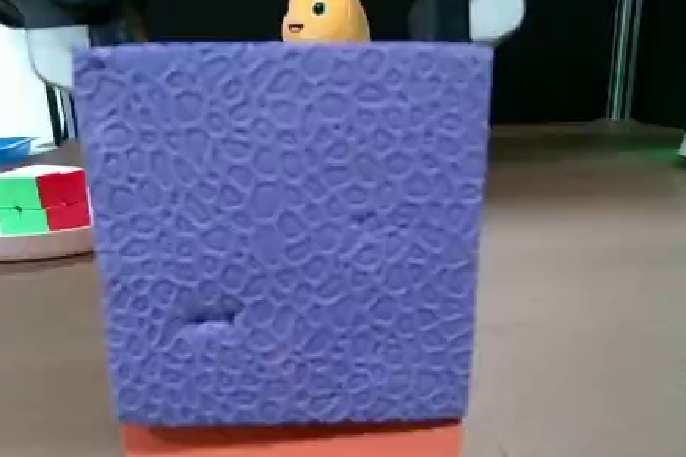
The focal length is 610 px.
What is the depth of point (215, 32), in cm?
121.8
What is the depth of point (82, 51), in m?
0.079
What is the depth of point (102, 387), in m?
0.251
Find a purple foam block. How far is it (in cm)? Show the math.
Location: (288, 189)
Edges: (96, 234), (478, 234)
Span in pixels = 478 - 96 = 382 px
Real span ~ 5.3 cm
Distance = focal length * real span / span in pixels = 610 * 5.3 / 382 = 8.5 cm
